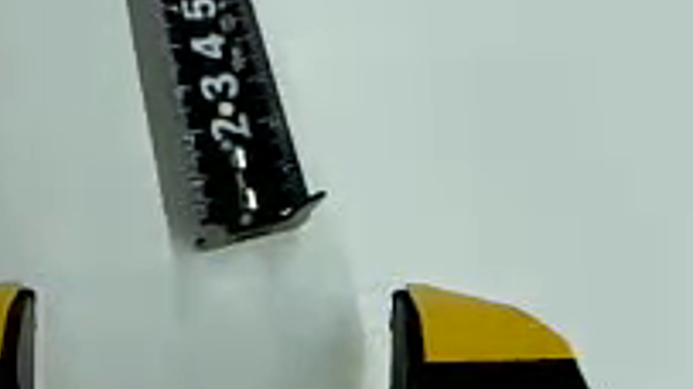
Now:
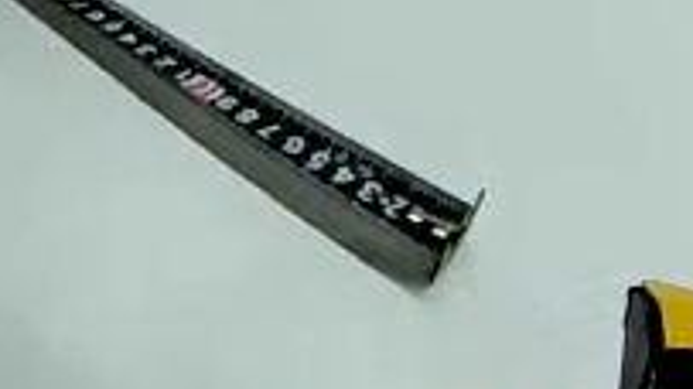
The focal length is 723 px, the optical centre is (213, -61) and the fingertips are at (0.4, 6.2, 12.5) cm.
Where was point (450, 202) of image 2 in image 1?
[293, 173]
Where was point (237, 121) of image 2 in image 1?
out of view
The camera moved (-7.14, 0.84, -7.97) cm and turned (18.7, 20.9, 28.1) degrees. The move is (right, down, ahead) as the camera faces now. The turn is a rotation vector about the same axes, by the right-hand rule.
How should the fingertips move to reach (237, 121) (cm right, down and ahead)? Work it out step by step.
Same point in image 1: out of view, so can't triangulate
Estimated depth ≈ 23.6 cm
Right of the camera ≈ 0.8 cm
Down from the camera ≈ 6.1 cm
Offset = (right, down, depth) - fingertips = (0.8, 6.1, 23.6) - (0.4, 6.2, 12.5) = (0.4, -0.1, 11.1) cm
If I closed now, would that point be between the fingertips? no
